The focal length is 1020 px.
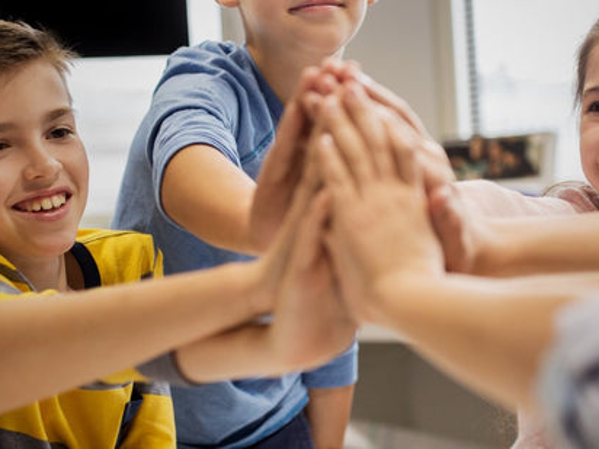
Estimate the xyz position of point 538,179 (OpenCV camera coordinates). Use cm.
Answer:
(46, -9, 194)

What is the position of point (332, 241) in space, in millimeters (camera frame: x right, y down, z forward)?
(20, 11, 614)

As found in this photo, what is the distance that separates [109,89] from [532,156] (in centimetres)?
84

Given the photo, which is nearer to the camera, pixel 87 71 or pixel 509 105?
pixel 87 71

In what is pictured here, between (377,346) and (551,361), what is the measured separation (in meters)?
1.50

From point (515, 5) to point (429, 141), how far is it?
4.53 ft

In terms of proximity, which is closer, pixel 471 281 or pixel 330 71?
pixel 471 281

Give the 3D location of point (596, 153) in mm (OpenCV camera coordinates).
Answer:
(267, -64, 904)

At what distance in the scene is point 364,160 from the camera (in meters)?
0.64

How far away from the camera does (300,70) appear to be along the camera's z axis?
1.00 metres

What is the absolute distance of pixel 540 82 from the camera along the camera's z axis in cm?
202

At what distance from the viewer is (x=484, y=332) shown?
44cm

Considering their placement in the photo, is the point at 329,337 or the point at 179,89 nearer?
the point at 329,337

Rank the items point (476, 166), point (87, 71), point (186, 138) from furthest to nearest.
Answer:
point (476, 166) → point (87, 71) → point (186, 138)

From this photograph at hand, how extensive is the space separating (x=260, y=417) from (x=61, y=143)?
0.33 metres

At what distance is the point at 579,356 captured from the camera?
0.37m

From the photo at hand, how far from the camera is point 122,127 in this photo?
165cm

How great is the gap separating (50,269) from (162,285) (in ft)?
0.93

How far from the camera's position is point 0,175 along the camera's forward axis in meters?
0.77

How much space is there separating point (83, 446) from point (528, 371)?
43cm

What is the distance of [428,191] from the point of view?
672mm

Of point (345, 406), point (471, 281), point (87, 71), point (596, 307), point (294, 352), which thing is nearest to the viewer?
point (596, 307)

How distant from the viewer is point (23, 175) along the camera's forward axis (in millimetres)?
778
